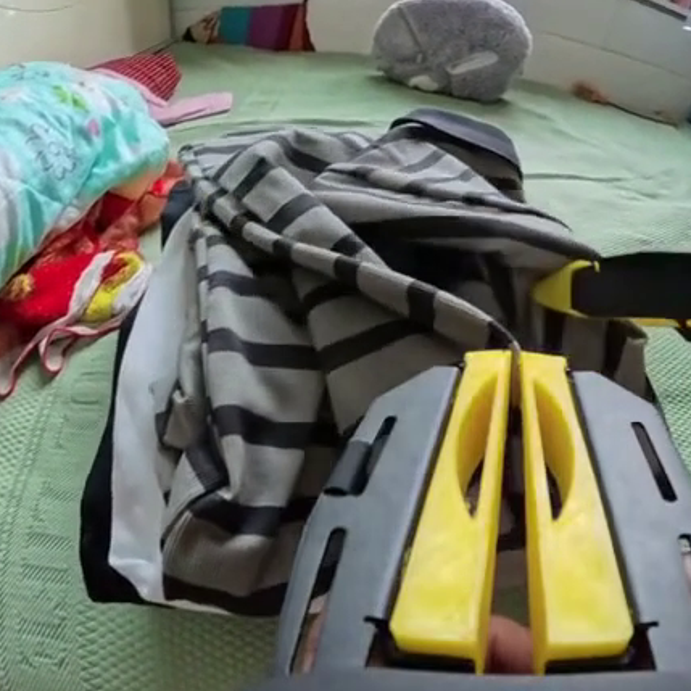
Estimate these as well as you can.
From the lens, the spot at (182,659) is about 22.9 cm away.
The depth at the spot at (366,628) is 6.2 cm.
Weighing the spot at (347,41) against the spot at (614,148) for camera distance, the nearer is the spot at (614,148).
The spot at (616,500) and the spot at (182,659) are 26.9 cm apart.
